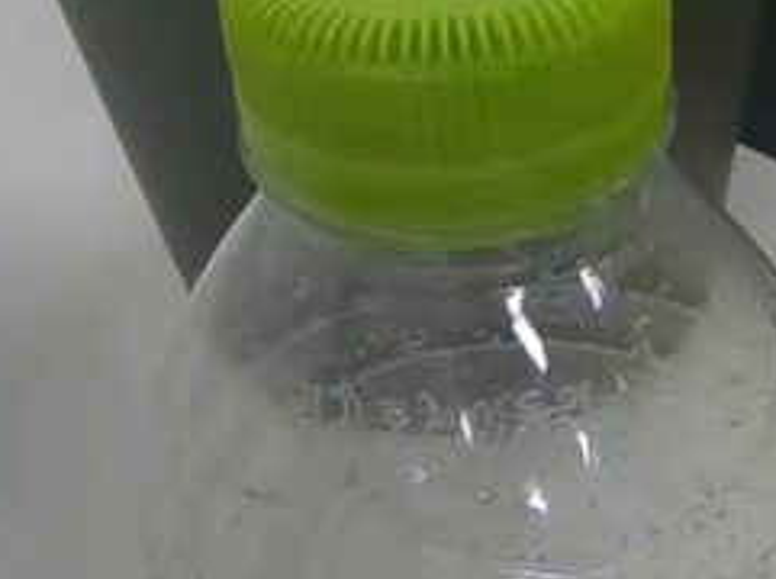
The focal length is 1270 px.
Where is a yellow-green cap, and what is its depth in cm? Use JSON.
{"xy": [468, 53], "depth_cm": 7.7}
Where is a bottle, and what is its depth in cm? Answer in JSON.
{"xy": [500, 529], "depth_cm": 9.1}
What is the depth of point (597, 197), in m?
0.087
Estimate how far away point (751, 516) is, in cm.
9.9
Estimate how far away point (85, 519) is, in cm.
31.1
